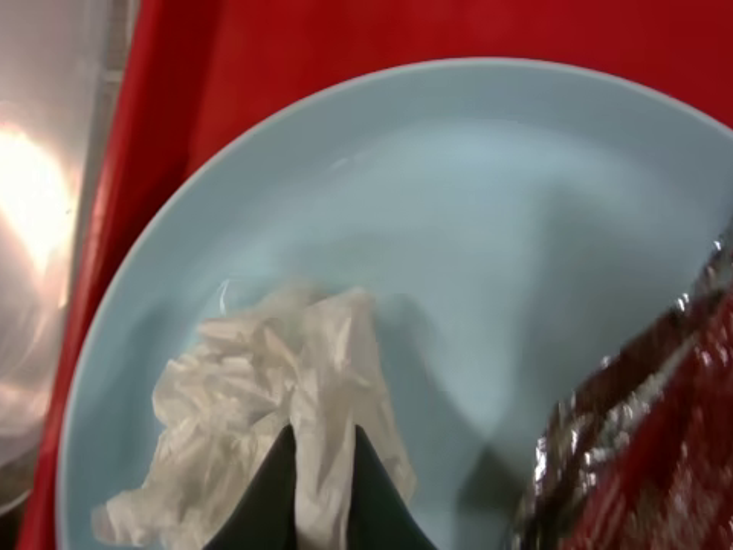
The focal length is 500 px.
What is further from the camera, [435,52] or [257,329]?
[435,52]

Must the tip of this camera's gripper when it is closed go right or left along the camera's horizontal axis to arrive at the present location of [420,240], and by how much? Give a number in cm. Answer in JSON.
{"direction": "right", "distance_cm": 2.2}

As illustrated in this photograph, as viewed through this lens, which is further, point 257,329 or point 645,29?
point 645,29

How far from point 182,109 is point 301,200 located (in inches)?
1.50

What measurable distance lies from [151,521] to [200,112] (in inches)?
3.78

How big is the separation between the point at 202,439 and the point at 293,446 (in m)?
0.026

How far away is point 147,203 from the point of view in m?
0.115

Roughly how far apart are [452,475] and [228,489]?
0.058 metres

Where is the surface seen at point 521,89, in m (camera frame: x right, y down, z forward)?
(0.038, -0.046, 0.125)

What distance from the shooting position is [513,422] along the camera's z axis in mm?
128

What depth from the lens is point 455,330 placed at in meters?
0.129

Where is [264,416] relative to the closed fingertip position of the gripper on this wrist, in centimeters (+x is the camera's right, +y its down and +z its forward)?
(-1.2, -0.6, 0.2)

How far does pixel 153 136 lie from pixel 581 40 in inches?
4.59

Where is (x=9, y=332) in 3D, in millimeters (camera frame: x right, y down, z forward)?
(-87, 14, 113)

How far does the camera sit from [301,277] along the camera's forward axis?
4.88 inches

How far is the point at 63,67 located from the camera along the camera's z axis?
119 mm

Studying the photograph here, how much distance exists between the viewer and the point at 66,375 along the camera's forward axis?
10.2 centimetres

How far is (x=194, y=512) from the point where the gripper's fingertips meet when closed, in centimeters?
2.7

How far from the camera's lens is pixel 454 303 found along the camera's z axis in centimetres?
12.9

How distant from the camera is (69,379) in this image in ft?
0.334

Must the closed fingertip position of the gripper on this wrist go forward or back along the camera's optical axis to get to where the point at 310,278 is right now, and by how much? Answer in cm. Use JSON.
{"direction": "forward", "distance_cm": 3.0}

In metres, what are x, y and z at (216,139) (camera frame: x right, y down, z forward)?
(-0.039, -0.035, 0.126)

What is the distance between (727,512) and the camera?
101 mm

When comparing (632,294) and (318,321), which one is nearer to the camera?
(318,321)

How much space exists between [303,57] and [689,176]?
0.103 metres
